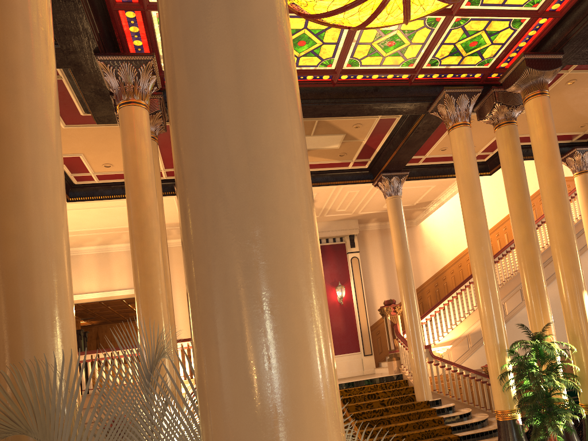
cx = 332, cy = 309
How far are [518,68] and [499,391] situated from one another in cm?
471

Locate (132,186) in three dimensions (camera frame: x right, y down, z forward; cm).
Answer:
(-235, -143, 581)

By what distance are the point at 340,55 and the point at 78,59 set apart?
3.32 meters

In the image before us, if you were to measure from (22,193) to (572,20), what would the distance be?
24.4 ft

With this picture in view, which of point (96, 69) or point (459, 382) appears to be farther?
point (459, 382)

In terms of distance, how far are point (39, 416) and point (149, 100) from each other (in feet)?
18.6

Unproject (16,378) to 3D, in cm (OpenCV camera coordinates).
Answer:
(-110, 24, 173)

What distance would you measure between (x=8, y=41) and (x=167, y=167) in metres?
8.24

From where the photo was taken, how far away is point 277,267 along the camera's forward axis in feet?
3.73

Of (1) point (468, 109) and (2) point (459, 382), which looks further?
(2) point (459, 382)

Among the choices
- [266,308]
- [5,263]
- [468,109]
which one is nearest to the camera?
[266,308]

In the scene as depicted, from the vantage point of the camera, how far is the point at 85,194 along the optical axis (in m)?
9.94

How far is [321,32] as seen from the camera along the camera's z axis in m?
6.43

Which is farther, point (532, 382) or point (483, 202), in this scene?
point (483, 202)

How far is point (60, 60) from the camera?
5803 millimetres

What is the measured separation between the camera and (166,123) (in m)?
7.28

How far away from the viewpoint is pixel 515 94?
26.1ft

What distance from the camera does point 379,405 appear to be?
1041cm

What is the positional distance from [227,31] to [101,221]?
498 inches

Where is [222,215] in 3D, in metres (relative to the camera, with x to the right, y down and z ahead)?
(-0.26, -0.21, 1.14)

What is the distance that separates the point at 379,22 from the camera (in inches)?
230

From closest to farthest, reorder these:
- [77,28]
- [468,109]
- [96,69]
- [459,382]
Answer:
1. [77,28]
2. [96,69]
3. [468,109]
4. [459,382]

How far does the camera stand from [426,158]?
36.6 feet
